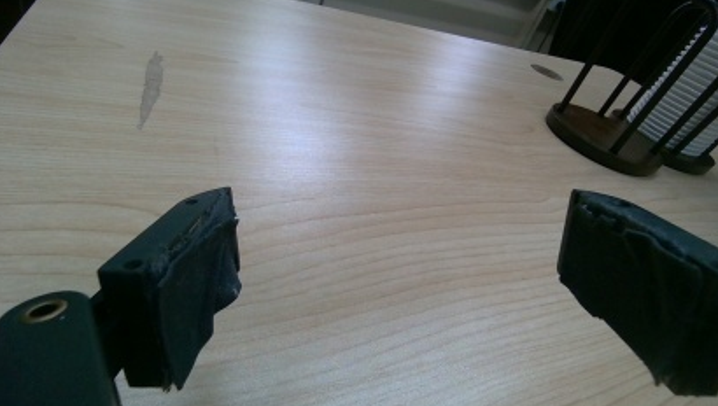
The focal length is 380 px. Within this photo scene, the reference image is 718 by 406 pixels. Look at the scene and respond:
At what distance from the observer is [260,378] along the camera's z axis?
0.116m

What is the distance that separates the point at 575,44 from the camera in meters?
1.438

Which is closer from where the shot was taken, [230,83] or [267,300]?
[267,300]

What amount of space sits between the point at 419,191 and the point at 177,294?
164mm

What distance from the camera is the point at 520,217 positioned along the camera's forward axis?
0.225 meters

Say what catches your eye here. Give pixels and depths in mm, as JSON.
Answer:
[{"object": "rack", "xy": [603, 137], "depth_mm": 341}]

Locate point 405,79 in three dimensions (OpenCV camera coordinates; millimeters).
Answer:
(42, -112, 343)

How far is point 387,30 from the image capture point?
0.449 metres

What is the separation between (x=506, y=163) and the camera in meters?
0.273

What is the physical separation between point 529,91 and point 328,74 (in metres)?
0.251

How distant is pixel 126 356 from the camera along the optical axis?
0.064 meters

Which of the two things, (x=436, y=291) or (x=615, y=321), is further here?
(x=436, y=291)

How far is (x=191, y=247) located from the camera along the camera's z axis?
0.231 ft

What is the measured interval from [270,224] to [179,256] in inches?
3.87

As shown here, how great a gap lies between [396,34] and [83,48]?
325 mm

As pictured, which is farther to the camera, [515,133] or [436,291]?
[515,133]

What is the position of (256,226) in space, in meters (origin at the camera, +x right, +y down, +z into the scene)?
(-0.044, 0.010, 0.162)

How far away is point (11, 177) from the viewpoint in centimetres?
14.6
